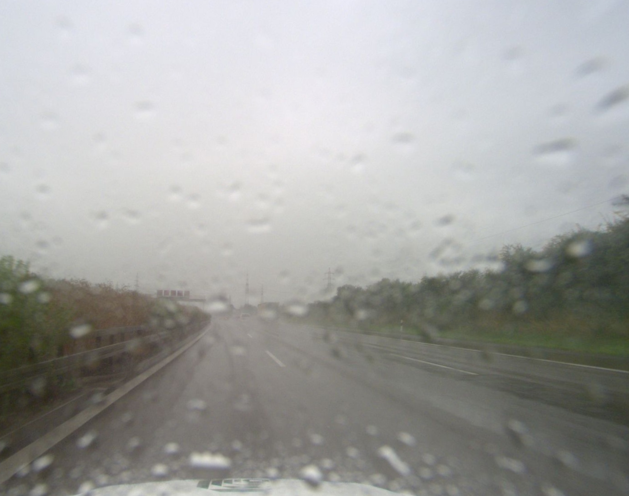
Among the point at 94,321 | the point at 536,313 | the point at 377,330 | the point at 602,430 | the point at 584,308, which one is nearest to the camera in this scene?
the point at 602,430

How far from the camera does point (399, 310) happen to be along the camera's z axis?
49730 millimetres

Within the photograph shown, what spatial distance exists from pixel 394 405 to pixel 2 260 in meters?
6.63

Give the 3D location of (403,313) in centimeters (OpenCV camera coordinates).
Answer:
(854, 691, 4721)

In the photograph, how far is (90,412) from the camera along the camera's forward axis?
6119 millimetres

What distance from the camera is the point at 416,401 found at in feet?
25.5

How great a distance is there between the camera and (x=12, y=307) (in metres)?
5.27

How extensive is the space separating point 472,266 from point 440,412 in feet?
122

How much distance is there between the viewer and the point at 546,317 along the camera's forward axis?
28.3 meters

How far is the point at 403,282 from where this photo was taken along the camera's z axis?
178 feet

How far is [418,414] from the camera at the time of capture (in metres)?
6.68

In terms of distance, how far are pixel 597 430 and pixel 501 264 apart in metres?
33.0

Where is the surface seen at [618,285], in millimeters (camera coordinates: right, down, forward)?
(14363, 2110, 24943)

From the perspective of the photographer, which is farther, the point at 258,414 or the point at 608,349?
the point at 608,349

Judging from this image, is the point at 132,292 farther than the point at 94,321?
Yes

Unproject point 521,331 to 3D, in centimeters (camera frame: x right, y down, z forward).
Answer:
(1169, 507, 2835)

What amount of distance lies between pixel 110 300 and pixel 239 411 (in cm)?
764

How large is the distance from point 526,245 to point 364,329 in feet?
55.1

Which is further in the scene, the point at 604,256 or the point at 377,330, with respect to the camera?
the point at 377,330

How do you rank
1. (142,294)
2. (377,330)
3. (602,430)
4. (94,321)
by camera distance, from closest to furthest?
(602,430), (94,321), (142,294), (377,330)

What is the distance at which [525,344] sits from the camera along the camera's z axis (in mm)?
22580

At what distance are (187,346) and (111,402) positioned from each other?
13.9m

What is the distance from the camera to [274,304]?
257 ft
